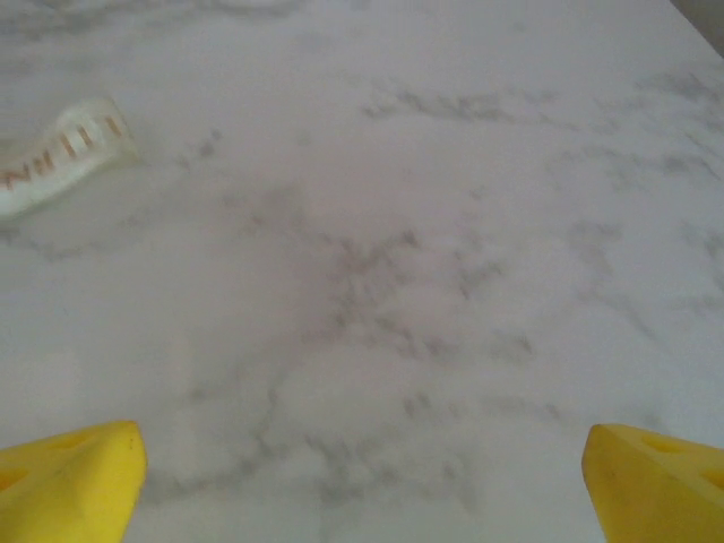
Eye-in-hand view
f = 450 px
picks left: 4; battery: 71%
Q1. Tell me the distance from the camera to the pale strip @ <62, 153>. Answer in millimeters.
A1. 162 mm

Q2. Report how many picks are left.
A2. 4 picks

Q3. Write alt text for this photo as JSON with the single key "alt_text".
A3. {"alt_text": "Two yellow gripper fingers over a white and grey marbled surface, with a pale marked object at the left edge"}

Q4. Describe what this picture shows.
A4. A blurry view of a white marbled surface with grey veins, with a pale object bearing reddish-brown marks at the left edge and two yellow gripper fingers in the bottom corners.

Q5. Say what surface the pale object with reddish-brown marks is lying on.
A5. A white and grey marbled surface

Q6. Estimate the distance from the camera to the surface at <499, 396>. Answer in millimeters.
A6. 143 mm

